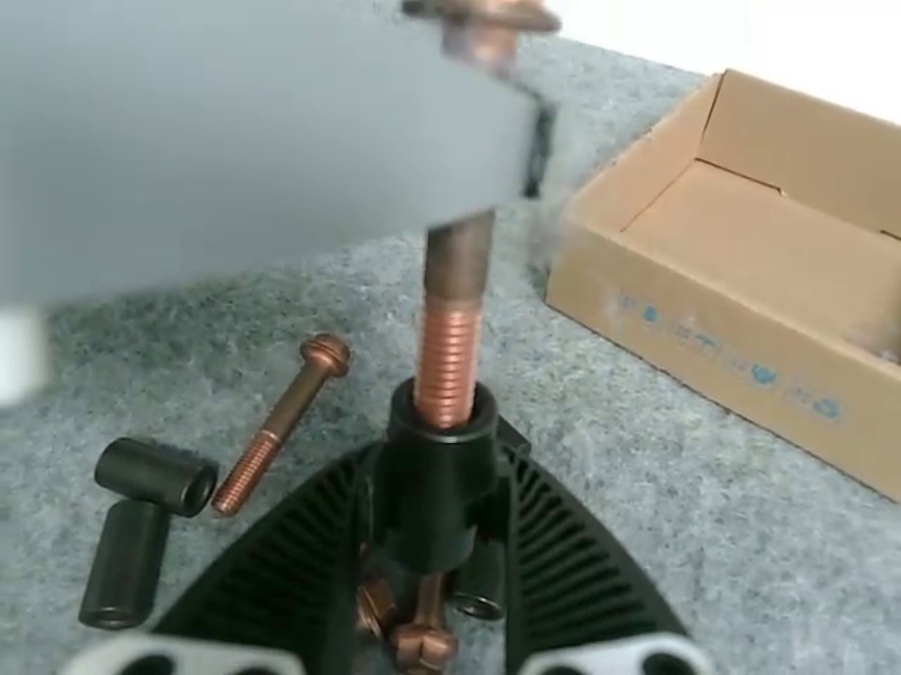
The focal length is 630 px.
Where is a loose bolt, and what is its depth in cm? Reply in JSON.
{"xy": [283, 423], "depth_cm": 22.9}
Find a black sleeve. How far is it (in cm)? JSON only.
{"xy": [439, 471], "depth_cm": 10.6}
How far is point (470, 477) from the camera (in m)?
0.11
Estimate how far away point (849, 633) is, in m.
0.19
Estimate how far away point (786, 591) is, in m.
0.20
